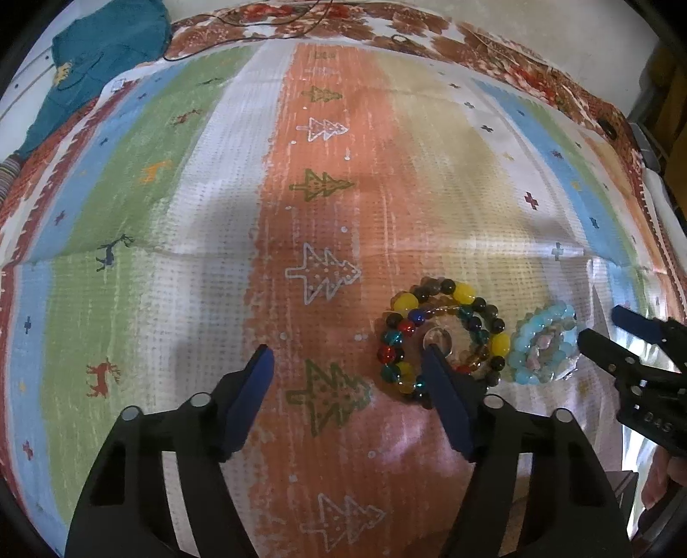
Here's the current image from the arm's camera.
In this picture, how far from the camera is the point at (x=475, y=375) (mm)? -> approx. 132 mm
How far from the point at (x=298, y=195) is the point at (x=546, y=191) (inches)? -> approx. 9.7 in
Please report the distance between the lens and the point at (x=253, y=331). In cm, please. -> approx. 12.5 cm
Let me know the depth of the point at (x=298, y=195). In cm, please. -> approx. 16.2 cm
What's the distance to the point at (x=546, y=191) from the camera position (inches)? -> approx. 8.1 in
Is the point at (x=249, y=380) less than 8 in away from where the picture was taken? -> yep
